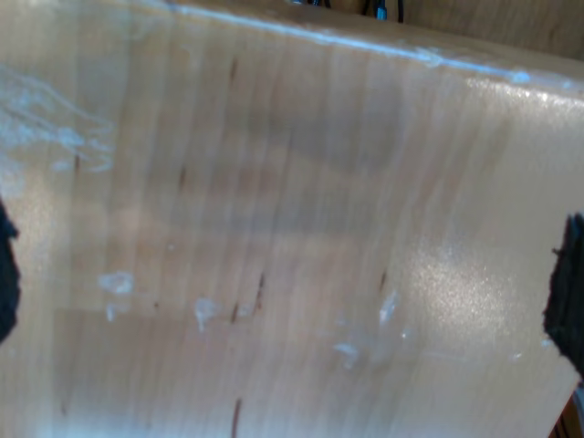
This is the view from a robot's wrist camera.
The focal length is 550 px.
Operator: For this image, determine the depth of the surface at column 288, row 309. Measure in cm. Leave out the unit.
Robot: 10.0
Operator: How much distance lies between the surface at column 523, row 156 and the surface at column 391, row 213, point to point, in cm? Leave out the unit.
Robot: 2.3
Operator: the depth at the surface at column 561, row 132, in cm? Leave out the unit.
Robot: 9.1
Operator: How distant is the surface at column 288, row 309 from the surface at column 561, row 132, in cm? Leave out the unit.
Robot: 5.5
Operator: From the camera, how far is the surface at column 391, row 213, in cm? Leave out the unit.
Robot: 9.4
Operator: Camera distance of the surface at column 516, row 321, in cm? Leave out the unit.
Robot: 10.6
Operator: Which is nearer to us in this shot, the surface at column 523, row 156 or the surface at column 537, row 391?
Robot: surface at column 523, row 156
